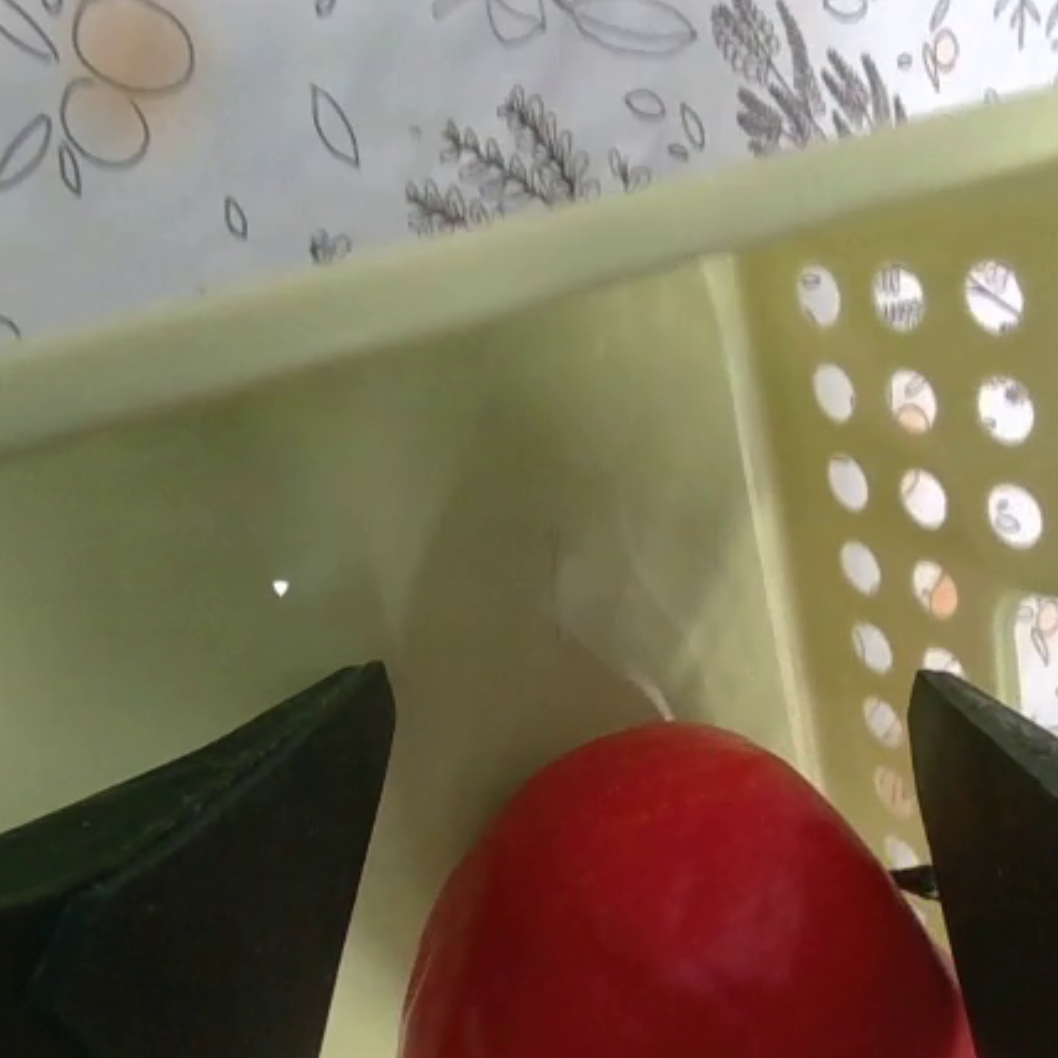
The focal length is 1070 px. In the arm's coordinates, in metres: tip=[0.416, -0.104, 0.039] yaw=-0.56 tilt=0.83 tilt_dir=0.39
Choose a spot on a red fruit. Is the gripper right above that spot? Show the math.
Red fruit: at (683, 945)
Spot straight below the gripper: (559, 645)
Error right in the image ~ -0.012 m (as if seen from straight overhead; perspective puts the point's pixel right of the landing spot)
Error up in the image ~ -0.020 m
Image right, in the arm's axes = (cos(yaw), sin(yaw)) = (cos(-0.56), sin(-0.56)) = (0.847, -0.531)
Image up, in the arm's axes = (-sin(yaw), cos(yaw)) = (0.531, 0.847)
Move = error right * image right + error up * image up = -0.012 * (0.847, -0.531) + (-0.020) * (0.531, 0.847) = (-0.021, -0.011) m
Target = tip + move = (0.416, -0.104) + (-0.021, -0.011) = (0.395, -0.115) m
Distance to move = sqrt((-0.021)**2 + (-0.011)**2) = 0.024 m
Lined up (within 0.02 m)? 0.024 >= 0.02, so no
